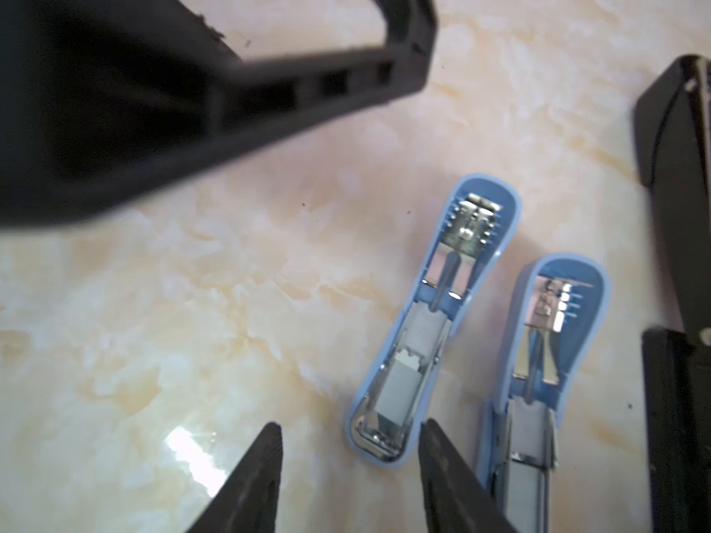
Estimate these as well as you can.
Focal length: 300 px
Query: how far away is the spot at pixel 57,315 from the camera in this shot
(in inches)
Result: roughly 5.3 in
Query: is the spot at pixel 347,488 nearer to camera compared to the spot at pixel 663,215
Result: yes
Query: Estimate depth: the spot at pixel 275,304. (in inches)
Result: roughly 5.5 in
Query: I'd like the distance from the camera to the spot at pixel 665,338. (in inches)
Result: roughly 5.1 in
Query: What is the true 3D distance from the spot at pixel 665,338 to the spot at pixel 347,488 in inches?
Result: roughly 5.8 in
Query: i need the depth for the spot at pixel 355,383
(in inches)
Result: roughly 5.1 in
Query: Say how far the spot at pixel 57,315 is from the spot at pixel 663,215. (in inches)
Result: roughly 11.5 in
